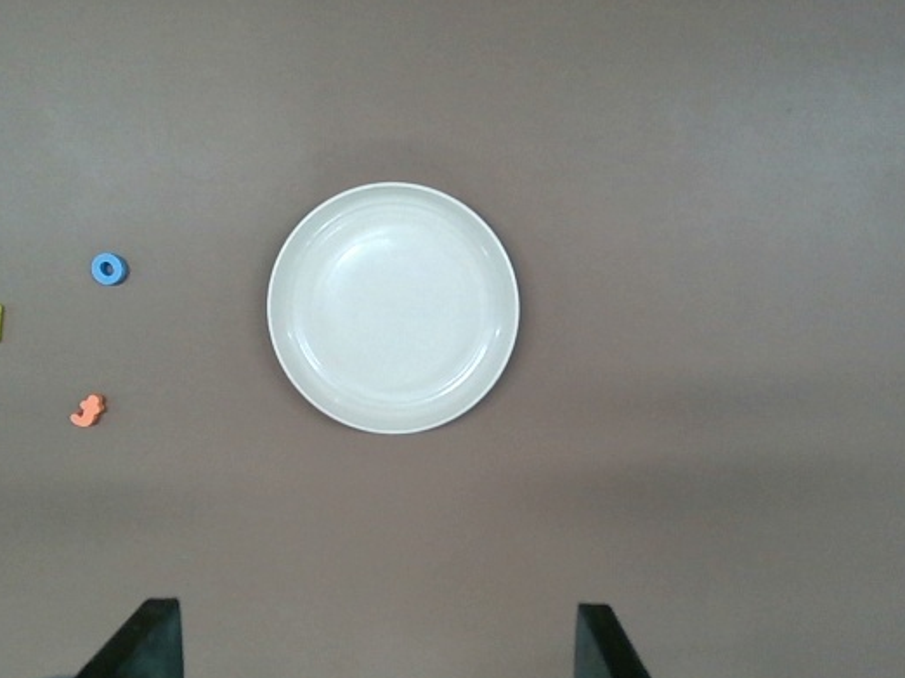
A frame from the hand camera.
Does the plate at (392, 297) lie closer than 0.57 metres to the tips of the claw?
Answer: Yes
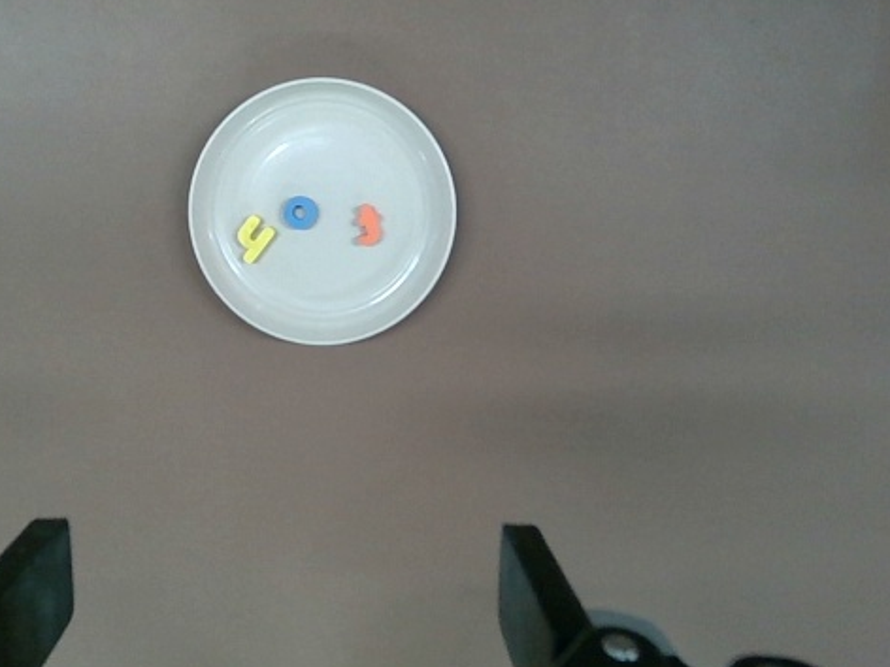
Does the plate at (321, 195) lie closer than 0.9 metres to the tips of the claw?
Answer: Yes
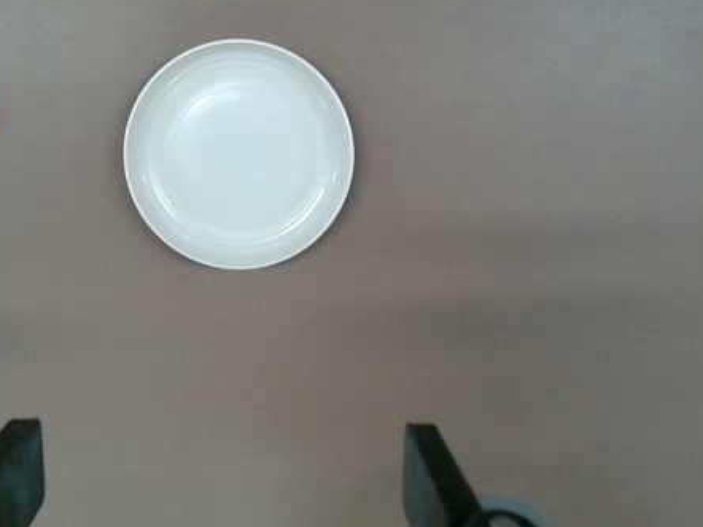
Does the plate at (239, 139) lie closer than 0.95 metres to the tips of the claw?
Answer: Yes
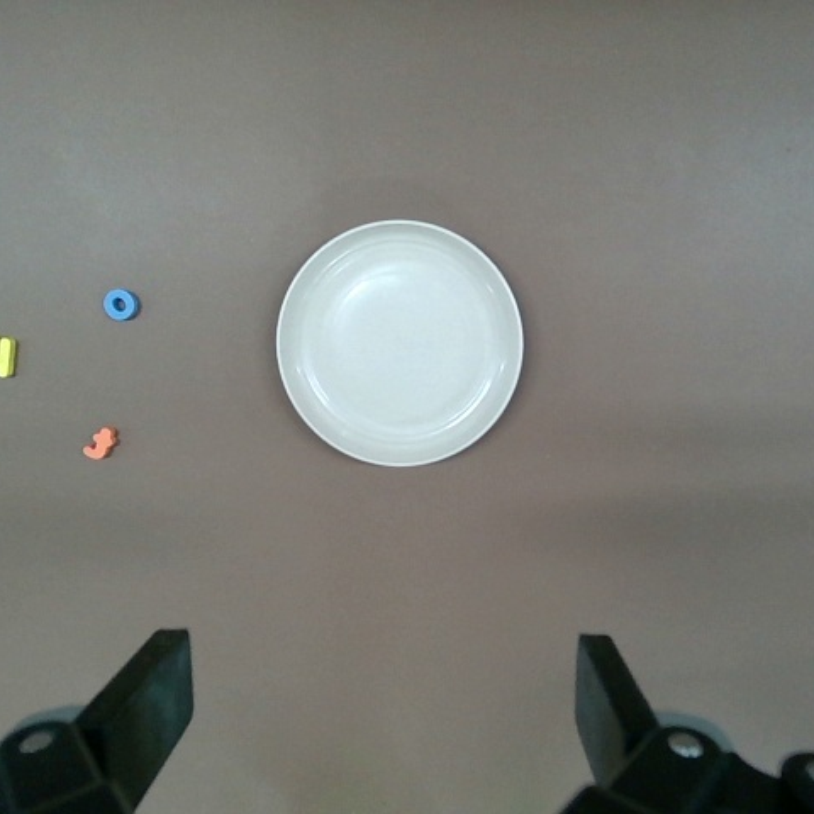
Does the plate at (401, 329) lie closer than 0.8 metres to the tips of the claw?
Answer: Yes
